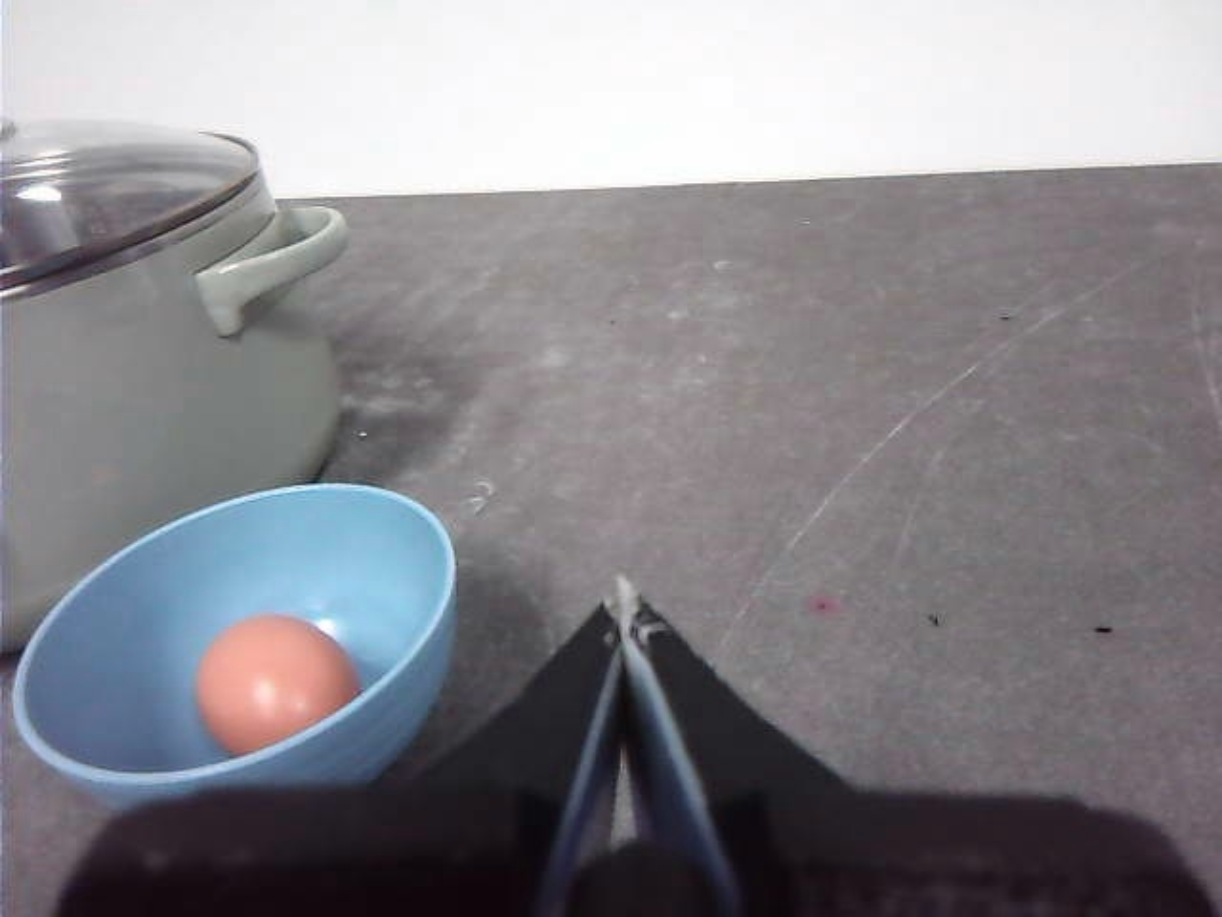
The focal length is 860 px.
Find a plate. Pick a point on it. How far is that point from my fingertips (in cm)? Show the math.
Where the fingertips would meet: at (625, 621), depth ≈ 13.4 cm
Plate: at (365, 554), depth ≈ 29.8 cm
Forward = object depth - fingertip depth = 29.8 - 13.4 = 16.4 cm
Right of the fingertips ≈ -9.0 cm
Down from the fingertips ≈ 0.8 cm
Straight-line distance = √(forward² + right² + down²) = √(16.4² + (-9.0)² + 0.8²) = 18.7 cm
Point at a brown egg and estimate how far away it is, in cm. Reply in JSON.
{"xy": [277, 681], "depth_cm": 24.9}
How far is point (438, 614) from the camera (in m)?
0.23
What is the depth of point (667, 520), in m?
0.36
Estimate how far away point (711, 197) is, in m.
0.72
